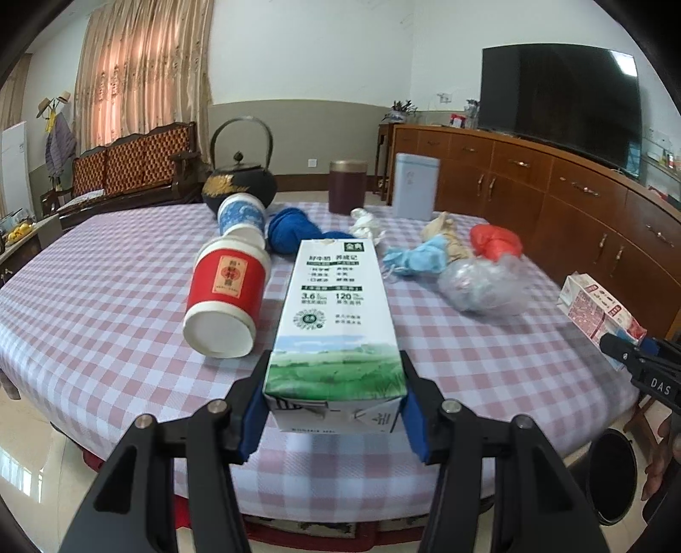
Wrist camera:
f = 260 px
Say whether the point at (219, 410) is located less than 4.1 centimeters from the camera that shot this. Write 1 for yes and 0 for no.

0

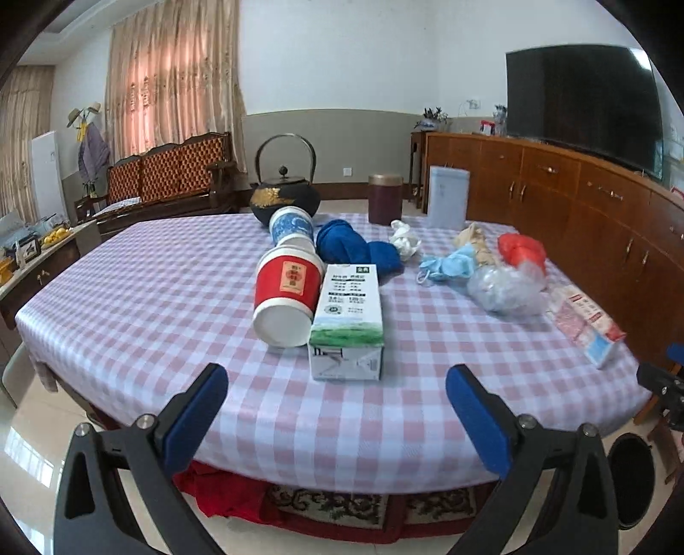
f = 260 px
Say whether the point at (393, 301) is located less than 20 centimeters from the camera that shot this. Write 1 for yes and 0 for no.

0

